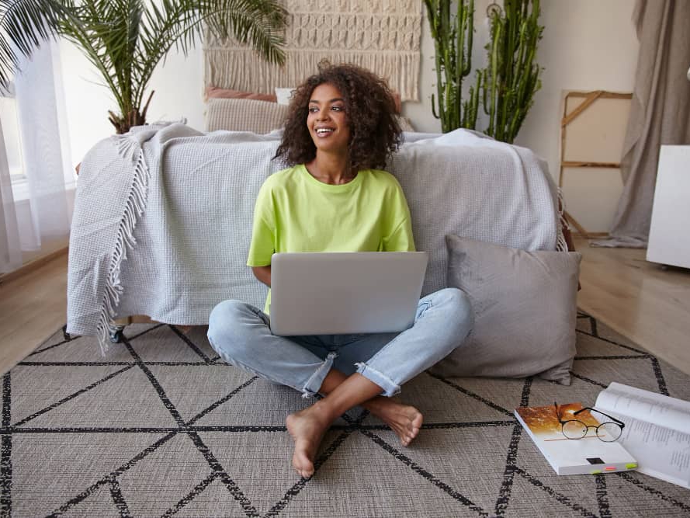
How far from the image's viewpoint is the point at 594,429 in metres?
1.21

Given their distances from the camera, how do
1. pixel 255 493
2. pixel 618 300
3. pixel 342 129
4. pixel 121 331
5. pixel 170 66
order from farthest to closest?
1. pixel 170 66
2. pixel 618 300
3. pixel 121 331
4. pixel 342 129
5. pixel 255 493

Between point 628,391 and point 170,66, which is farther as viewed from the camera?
point 170,66

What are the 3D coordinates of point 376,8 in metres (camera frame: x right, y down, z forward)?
(0.20, -1.61, 3.49)

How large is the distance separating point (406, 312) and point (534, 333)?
480 mm

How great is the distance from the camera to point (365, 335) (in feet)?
4.33

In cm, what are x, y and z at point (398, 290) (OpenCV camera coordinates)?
(11, 7, 114)

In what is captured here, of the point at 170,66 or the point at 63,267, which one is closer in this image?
the point at 63,267

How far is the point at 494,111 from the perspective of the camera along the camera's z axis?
3436 millimetres

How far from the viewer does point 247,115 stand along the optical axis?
9.71 feet

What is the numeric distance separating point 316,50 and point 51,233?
1.95 metres

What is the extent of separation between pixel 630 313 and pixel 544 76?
2.08 m

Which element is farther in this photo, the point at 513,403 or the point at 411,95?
the point at 411,95

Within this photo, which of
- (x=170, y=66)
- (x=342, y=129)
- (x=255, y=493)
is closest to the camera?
(x=255, y=493)

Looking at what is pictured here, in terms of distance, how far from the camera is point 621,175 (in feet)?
12.4

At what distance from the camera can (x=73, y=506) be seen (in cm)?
95

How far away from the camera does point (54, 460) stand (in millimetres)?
1083

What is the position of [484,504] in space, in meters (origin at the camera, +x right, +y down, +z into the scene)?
(0.25, 0.45, 1.00)

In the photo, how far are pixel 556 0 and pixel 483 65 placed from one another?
0.61m

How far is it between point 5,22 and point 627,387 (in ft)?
7.91

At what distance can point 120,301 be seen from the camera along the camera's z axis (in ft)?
5.20

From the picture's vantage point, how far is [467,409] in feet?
4.42

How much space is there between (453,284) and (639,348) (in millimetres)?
719
